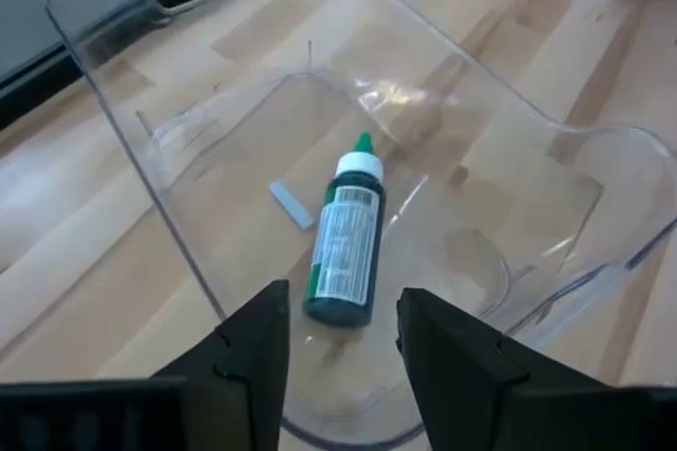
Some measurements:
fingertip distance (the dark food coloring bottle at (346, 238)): 103 millimeters
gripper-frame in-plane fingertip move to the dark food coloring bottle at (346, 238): right 8 millimeters, down 21 millimeters
